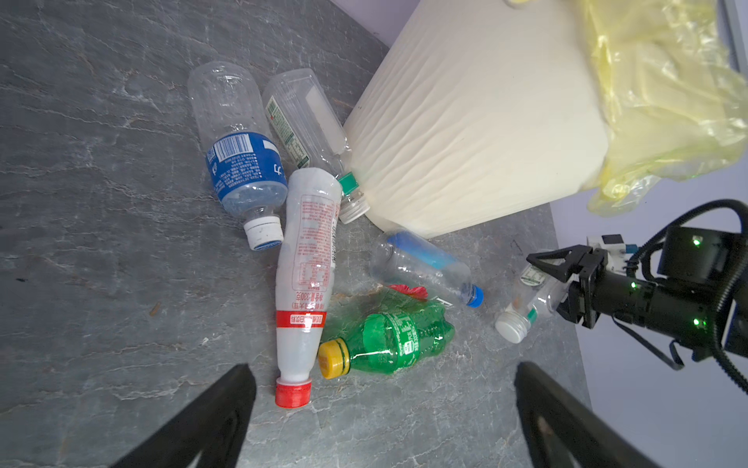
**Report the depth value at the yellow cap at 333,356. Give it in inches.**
around 9.5 inches

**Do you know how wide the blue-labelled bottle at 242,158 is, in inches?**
around 2.3 inches

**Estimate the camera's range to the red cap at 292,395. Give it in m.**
around 0.228 metres

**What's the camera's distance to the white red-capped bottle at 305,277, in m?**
around 0.237 metres

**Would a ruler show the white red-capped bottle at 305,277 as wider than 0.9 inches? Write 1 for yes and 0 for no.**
1

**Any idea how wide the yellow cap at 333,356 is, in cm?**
around 2.9 centimetres

